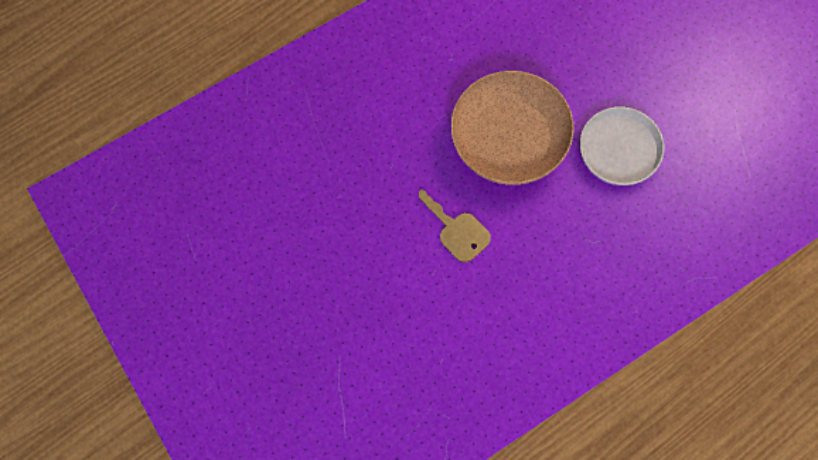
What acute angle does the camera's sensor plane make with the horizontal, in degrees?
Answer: 19
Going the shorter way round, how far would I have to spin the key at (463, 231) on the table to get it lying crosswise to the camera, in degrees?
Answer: 48
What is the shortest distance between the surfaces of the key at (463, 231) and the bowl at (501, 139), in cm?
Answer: 2.5
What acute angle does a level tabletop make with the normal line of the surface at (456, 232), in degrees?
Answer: 90
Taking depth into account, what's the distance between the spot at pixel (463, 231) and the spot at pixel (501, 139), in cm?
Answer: 7.0
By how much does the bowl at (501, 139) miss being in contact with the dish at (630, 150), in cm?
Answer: 1.0
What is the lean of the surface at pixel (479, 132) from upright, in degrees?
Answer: 88
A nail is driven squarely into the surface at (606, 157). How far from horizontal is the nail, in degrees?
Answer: 90
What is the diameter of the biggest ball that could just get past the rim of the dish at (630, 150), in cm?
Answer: 5.4
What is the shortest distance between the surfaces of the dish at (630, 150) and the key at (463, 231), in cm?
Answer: 8.0
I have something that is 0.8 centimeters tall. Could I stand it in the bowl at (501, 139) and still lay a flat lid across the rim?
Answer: Yep.
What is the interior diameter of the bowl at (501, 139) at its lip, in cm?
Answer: 7.9
